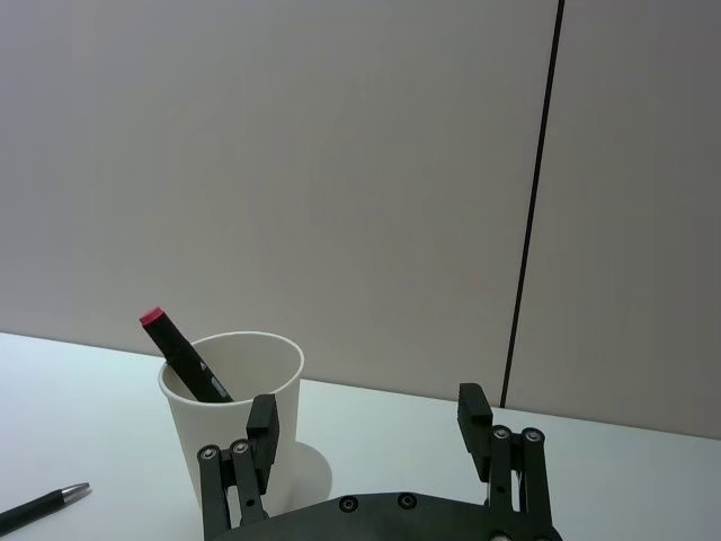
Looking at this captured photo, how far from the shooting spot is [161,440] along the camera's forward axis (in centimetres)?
38.8

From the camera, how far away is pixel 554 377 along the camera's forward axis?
0.400 meters

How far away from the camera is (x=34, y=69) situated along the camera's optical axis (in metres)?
0.418

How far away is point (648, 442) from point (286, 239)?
1.199 ft

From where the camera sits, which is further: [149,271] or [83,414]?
[149,271]

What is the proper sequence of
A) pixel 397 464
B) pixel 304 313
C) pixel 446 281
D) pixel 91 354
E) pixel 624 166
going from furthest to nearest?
pixel 91 354 → pixel 304 313 → pixel 446 281 → pixel 397 464 → pixel 624 166

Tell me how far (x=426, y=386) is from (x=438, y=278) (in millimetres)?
115

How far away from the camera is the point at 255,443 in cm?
14.5

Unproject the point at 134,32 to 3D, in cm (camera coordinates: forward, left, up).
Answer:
(38.5, 19.6, 20.9)

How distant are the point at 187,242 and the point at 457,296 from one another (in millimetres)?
273

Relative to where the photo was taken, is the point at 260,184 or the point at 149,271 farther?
the point at 149,271

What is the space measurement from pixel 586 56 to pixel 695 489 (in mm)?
331

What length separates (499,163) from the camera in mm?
350

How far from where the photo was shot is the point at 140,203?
44.7 cm

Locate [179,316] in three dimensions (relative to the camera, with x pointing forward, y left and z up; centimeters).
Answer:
(48.5, 19.5, -5.0)

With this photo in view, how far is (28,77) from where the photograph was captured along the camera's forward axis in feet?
1.386

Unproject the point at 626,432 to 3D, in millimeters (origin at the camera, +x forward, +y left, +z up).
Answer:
(389, -238, -143)

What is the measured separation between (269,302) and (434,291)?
16.7 cm

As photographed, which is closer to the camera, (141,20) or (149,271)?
(141,20)

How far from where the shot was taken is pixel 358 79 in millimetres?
354

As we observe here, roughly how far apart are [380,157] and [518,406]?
10.42 inches

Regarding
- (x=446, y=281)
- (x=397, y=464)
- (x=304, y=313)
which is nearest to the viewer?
(x=397, y=464)

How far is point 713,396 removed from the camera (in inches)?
14.59
